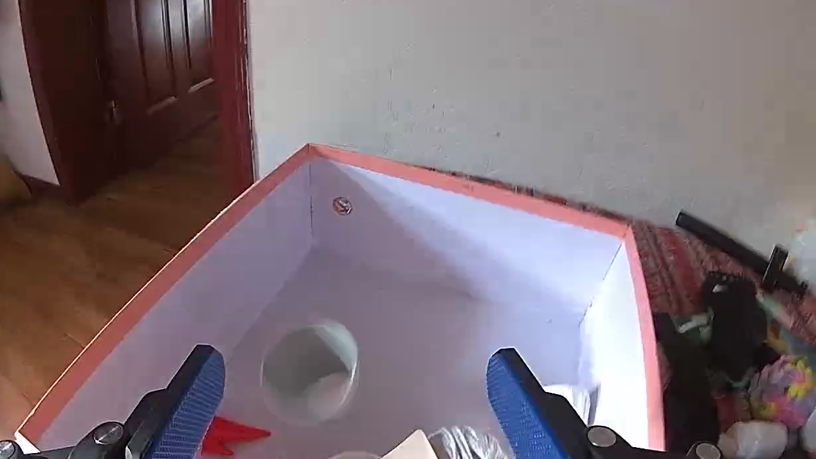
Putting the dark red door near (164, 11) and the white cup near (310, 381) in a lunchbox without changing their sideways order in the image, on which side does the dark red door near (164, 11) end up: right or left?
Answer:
Left.
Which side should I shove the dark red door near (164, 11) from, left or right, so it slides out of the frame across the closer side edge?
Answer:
Right.
